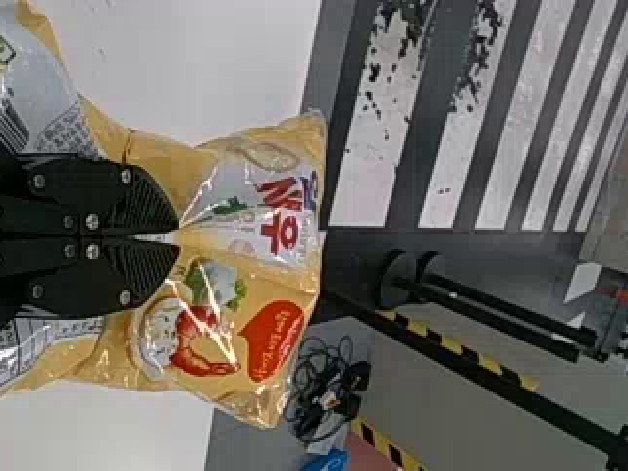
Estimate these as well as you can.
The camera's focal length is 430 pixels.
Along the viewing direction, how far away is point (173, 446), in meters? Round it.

It's 0.56 meters away.

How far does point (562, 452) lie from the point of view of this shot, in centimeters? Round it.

Close to 167 centimeters.

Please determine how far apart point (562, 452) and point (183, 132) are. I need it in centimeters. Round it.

I get 193 centimeters.

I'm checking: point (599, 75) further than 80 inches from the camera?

Yes

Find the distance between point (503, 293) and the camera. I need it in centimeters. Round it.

It's 368 centimeters away.

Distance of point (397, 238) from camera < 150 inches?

Yes

